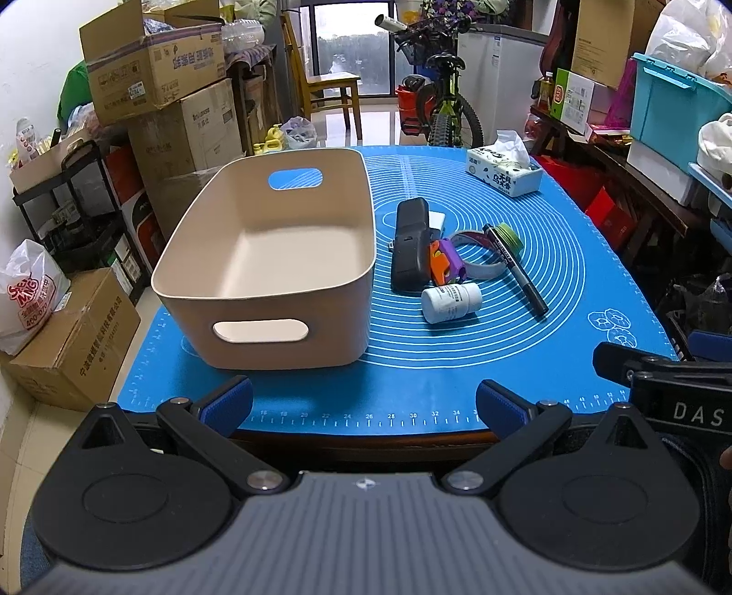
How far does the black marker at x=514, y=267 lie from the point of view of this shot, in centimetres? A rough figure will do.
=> Approximately 39 centimetres
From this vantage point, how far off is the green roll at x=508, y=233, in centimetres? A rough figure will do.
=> Approximately 42 centimetres
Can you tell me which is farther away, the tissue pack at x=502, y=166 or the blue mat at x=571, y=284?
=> The tissue pack
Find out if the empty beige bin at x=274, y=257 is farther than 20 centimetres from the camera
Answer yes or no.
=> Yes
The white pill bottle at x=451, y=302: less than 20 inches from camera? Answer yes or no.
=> Yes
